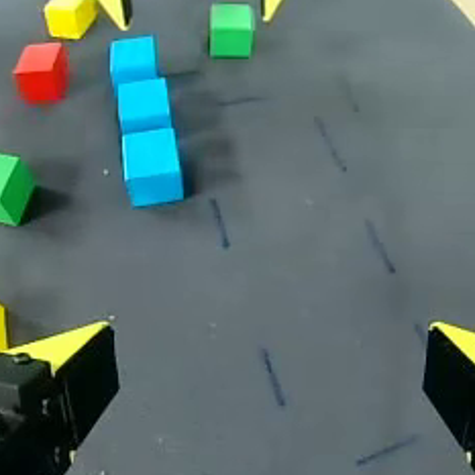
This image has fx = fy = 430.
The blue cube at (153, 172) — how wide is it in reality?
2.8 centimeters.

